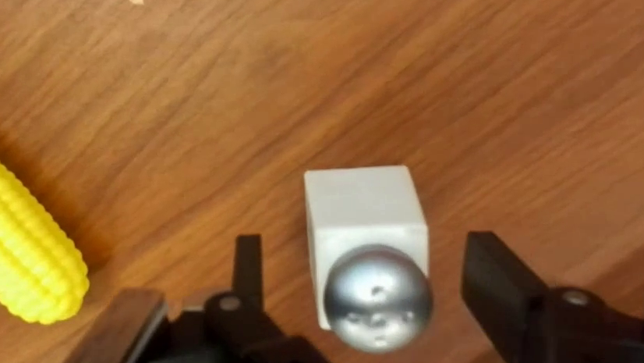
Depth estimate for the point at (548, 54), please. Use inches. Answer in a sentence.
The distance between the lens and the point at (548, 54) is 7.6in.
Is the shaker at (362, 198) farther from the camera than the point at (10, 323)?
no
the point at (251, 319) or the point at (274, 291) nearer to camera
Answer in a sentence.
Comparing the point at (251, 319) and the point at (274, 291), the smaller distance from the camera belongs to the point at (251, 319).
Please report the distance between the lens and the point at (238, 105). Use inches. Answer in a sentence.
The photo places the point at (238, 105) at a depth of 7.8in.
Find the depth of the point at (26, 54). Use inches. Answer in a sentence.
Measured from the camera, the point at (26, 54) is 7.7in away.
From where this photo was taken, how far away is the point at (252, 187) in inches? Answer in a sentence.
The point at (252, 187) has a depth from the camera of 8.0in.
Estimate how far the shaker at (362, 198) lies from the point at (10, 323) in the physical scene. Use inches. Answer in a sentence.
The point at (10, 323) and the shaker at (362, 198) are 6.1in apart.
